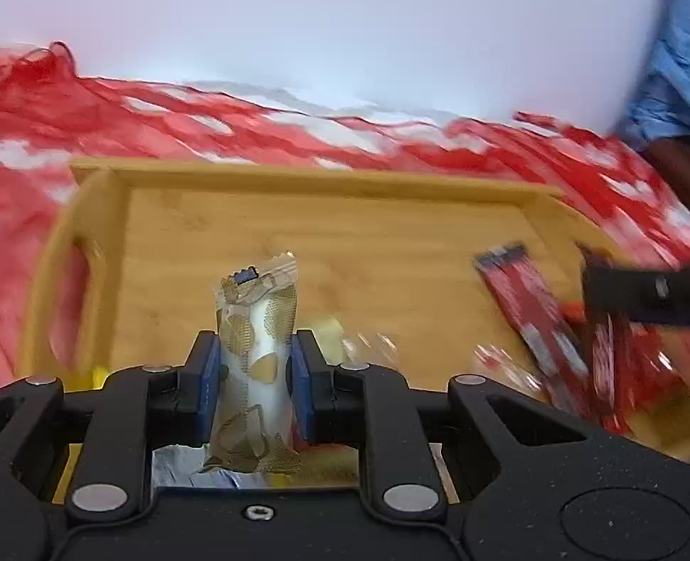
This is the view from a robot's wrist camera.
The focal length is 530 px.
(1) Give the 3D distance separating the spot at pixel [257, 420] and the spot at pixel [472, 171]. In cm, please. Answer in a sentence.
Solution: The spot at pixel [257, 420] and the spot at pixel [472, 171] are 38 centimetres apart.
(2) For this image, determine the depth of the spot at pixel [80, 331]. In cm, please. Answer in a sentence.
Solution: The spot at pixel [80, 331] appears at a camera distance of 23 centimetres.
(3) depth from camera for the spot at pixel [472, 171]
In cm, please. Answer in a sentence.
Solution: The camera is separated from the spot at pixel [472, 171] by 46 centimetres.
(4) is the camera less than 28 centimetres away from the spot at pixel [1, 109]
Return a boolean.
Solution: False
